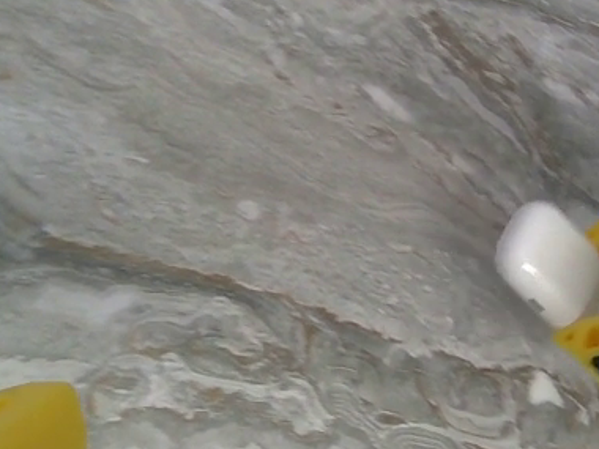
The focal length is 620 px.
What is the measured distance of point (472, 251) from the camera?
33.6cm

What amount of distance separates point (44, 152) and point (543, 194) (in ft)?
0.917

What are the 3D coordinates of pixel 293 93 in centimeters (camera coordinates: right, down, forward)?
(-0.3, -7.1, 33.2)

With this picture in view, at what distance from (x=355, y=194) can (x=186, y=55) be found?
4.37 inches

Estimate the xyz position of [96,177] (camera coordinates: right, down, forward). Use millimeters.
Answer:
(-86, -21, 275)

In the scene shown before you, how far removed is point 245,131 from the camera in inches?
12.25

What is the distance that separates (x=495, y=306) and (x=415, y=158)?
0.093 meters

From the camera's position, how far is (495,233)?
0.347m

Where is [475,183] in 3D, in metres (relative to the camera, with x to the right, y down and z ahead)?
(0.104, -0.024, 0.356)

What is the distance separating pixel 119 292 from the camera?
26.0 centimetres

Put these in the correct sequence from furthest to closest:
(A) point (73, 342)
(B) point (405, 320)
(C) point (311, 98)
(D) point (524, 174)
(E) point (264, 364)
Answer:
(D) point (524, 174) > (C) point (311, 98) > (B) point (405, 320) > (E) point (264, 364) > (A) point (73, 342)

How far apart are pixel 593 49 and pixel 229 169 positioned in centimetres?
33.1

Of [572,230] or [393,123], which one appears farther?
[393,123]

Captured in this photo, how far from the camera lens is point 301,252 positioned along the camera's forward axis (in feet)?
0.974

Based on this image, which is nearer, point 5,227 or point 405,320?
point 5,227

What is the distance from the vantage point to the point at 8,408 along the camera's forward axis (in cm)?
8.6

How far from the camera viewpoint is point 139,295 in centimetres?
26.2

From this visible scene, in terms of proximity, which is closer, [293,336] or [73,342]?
[73,342]

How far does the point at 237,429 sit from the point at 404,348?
88 millimetres

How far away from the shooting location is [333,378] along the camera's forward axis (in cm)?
27.9

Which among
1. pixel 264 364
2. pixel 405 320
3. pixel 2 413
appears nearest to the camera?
pixel 2 413

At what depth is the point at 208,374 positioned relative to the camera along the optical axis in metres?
0.260

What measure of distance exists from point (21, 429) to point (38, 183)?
0.651ft
